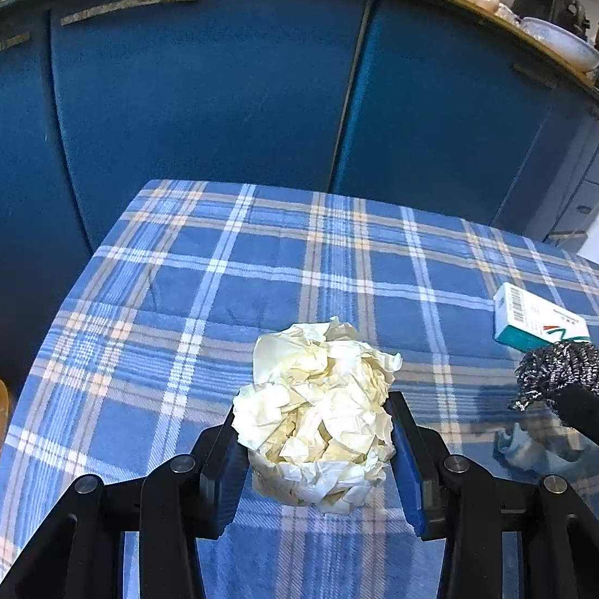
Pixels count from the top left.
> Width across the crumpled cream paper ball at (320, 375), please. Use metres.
0.048 metres
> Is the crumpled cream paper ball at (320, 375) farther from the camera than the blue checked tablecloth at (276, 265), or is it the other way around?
the blue checked tablecloth
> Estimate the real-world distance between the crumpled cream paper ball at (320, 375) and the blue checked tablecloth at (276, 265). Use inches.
5.5 inches
